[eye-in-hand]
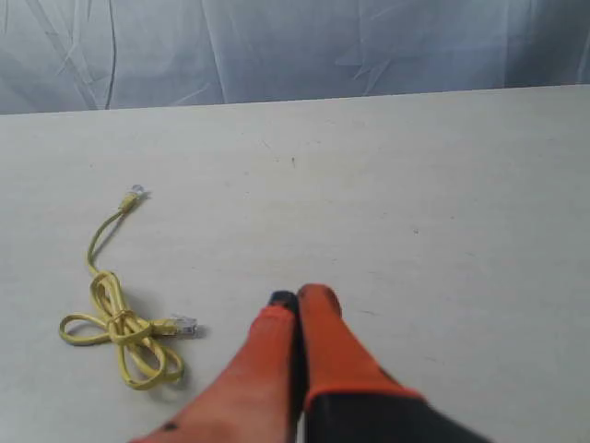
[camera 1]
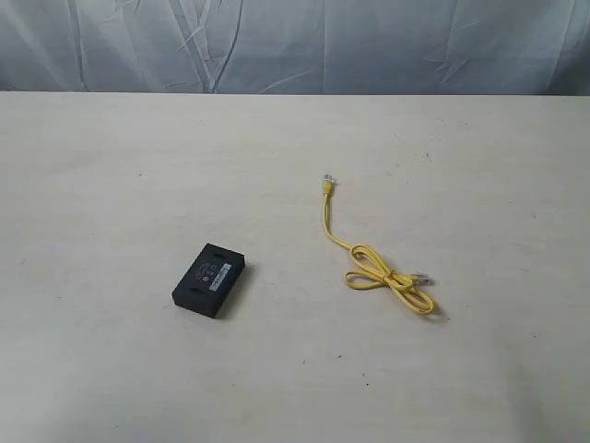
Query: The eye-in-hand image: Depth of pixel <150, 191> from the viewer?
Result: It's 50.4 cm away.
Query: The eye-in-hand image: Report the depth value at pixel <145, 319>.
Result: Somewhere near 35.5 cm.
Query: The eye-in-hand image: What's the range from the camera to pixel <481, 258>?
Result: About 37.0 cm from the camera.
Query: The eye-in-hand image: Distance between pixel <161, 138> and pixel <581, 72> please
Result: Best guess: 62.8 cm.
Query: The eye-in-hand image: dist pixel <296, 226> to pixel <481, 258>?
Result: Around 16.2 cm.
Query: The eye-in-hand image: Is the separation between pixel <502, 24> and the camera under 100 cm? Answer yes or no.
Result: Yes.
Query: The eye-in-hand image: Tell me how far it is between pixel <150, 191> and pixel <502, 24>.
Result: roughly 55.6 cm
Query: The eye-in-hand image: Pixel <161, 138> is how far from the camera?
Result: It's roughly 60.8 cm from the lens.
